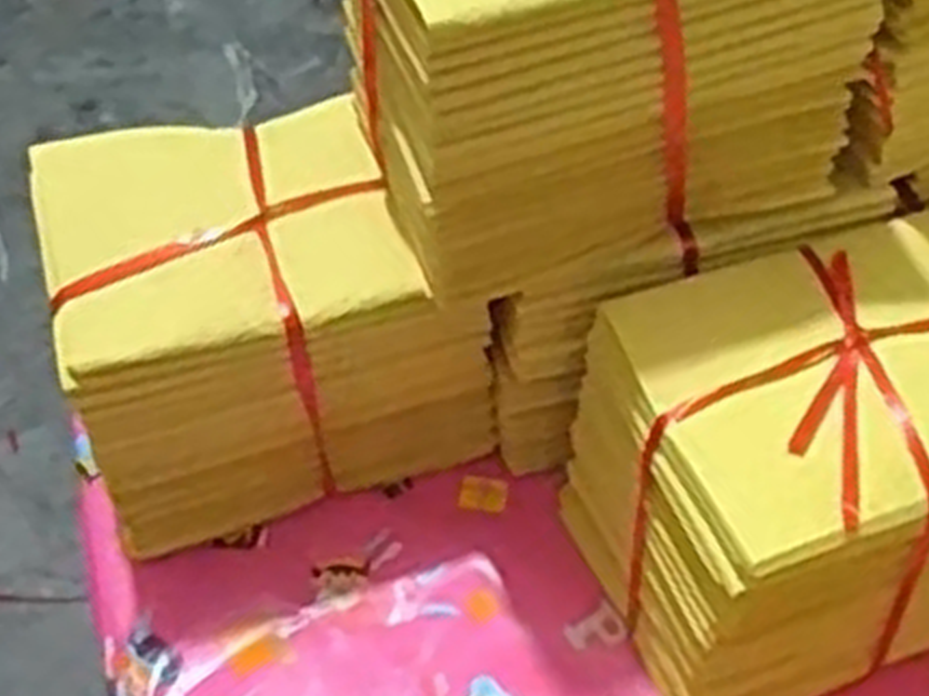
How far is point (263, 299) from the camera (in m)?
0.530
